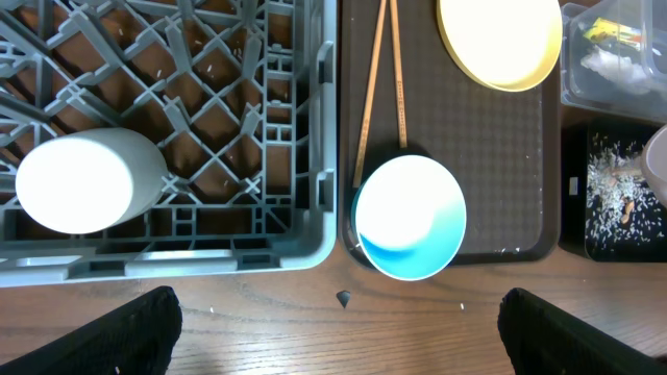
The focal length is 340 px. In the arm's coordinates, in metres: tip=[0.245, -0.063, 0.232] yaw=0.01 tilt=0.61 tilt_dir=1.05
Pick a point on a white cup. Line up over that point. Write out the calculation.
White cup: at (89, 176)
Where the gripper would land: (252, 238)
Offset right in the picture ≈ -0.102 m
Offset up in the picture ≈ 0.045 m
Picture right, in the arm's axes = (cos(yaw), sin(yaw)) = (cos(0.01), sin(0.01)) = (1.000, 0.010)
Picture up, in the arm's axes = (-sin(yaw), cos(yaw)) = (-0.010, 1.000)
Move = offset right × picture right + offset up × picture up = -0.102 × (1.000, 0.010) + 0.045 × (-0.010, 1.000) = (-0.102, 0.044) m
Target = tip + move = (0.245, -0.063) + (-0.102, 0.044) = (0.143, -0.019) m
Distance to move = √((-0.102)² + 0.044²) = 0.111 m
Already lined up (within 0.02 m)? 0.111 ≥ 0.02, so no
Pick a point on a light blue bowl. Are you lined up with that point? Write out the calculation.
Light blue bowl: at (409, 206)
Where the gripper would land: (252, 238)
Offset right in the picture ≈ 0.163 m
Offset up in the picture ≈ 0.030 m
Picture right, in the arm's axes = (cos(yaw), sin(yaw)) = (cos(0.01), sin(0.01)) = (1.000, 0.010)
Picture up, in the arm's axes = (-sin(yaw), cos(yaw)) = (-0.010, 1.000)
Move = offset right × picture right + offset up × picture up = 0.163 × (1.000, 0.010) + 0.030 × (-0.010, 1.000) = (0.163, 0.032) m
Target = tip + move = (0.245, -0.063) + (0.163, 0.032) = (0.408, -0.031) m
Distance to move = √(0.163² + 0.032²) = 0.166 m
Lined up (within 0.02 m)? 0.166 ≥ 0.02, so no
